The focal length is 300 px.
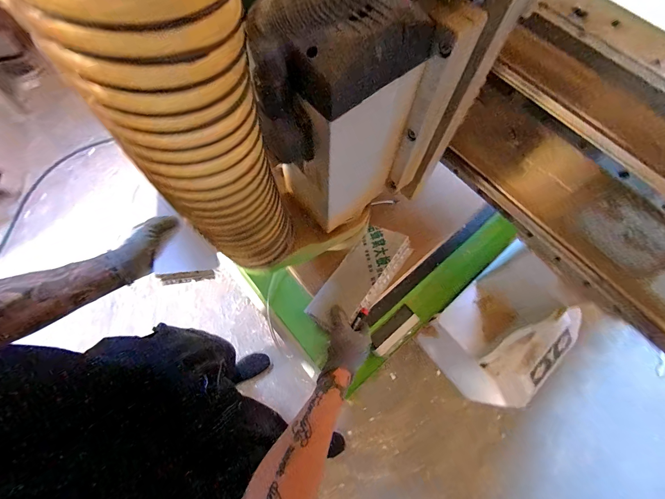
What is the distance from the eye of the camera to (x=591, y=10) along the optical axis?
1.437ft

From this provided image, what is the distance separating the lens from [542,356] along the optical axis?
31.50 inches

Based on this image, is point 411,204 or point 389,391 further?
point 389,391

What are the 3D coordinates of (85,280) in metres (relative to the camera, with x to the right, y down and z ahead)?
(-0.388, 0.049, 0.470)

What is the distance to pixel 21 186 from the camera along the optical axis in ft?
5.567

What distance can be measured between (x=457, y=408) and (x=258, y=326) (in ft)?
3.636

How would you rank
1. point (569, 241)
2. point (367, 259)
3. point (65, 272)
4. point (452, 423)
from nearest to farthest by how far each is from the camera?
point (65, 272), point (569, 241), point (367, 259), point (452, 423)

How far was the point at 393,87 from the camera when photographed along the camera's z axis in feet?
1.040

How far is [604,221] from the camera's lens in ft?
1.490

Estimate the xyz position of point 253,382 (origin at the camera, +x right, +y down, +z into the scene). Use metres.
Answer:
(-0.378, 0.637, 1.427)

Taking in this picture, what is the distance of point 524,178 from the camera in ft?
1.707

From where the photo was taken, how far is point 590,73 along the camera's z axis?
38.0 cm

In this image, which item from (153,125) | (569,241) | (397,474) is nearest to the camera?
(153,125)

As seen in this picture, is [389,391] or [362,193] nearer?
[362,193]

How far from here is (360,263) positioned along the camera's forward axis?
0.679m

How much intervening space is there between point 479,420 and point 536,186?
1389 mm

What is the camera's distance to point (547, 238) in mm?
546

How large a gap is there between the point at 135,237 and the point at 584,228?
78.0 centimetres

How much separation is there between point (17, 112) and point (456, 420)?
3.149 meters

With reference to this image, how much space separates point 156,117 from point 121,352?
0.377 meters

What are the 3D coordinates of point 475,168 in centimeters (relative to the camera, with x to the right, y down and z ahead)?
(27.7, -15.6, 57.3)

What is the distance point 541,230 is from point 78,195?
7.605ft

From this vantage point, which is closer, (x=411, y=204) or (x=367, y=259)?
(x=367, y=259)
